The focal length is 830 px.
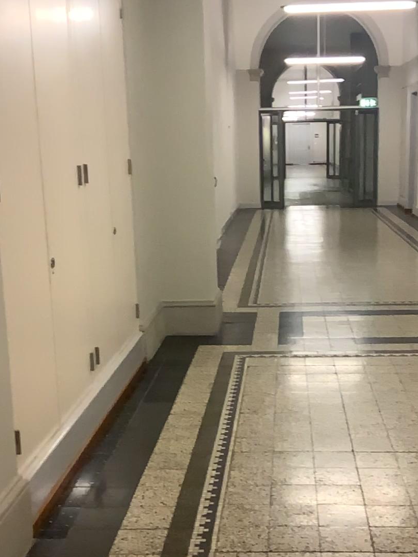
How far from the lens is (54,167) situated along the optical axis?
3.84 metres

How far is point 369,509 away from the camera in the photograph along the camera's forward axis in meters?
3.40

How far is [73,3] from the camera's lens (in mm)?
4298

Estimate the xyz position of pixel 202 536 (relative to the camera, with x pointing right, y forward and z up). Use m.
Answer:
(-0.03, 3.24, -1.02)

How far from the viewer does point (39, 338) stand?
3.62m

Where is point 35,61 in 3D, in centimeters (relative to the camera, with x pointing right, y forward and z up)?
(-74, 361, 92)

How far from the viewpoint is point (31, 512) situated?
3.28 metres

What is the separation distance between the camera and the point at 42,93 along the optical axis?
12.1 ft

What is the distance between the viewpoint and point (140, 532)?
129 inches

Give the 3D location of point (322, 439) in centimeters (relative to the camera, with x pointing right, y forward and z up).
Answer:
(59, 422, -83)

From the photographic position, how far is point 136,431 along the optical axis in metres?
4.48

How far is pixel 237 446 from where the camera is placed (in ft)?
13.7
